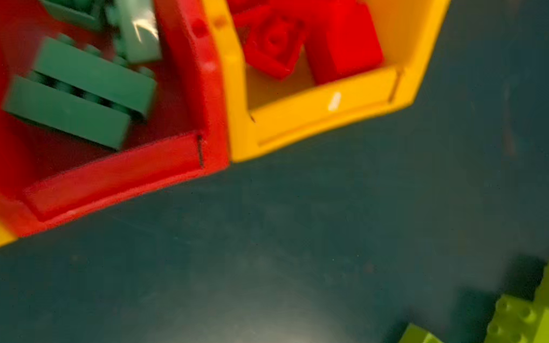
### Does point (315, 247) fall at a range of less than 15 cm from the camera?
No.

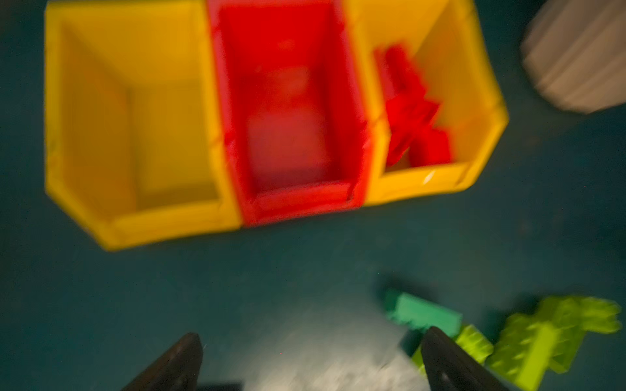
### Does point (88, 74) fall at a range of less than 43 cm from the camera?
Yes.

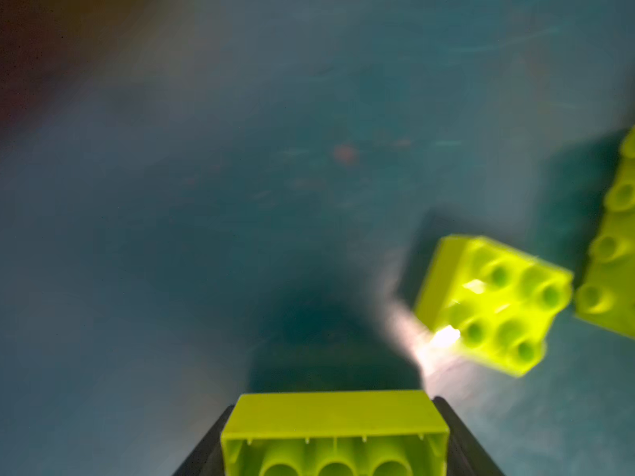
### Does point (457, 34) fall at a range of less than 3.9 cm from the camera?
No.

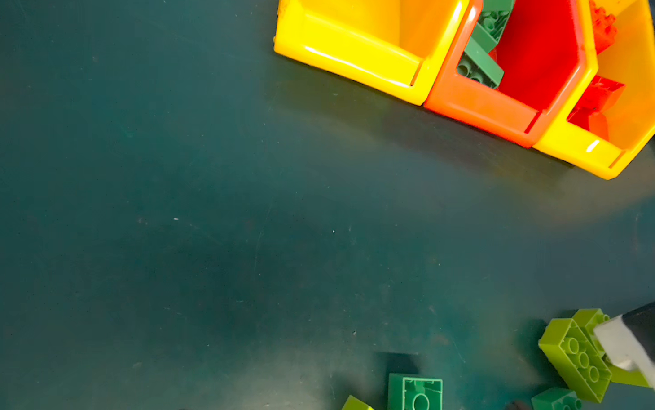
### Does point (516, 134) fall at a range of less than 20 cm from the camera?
No.

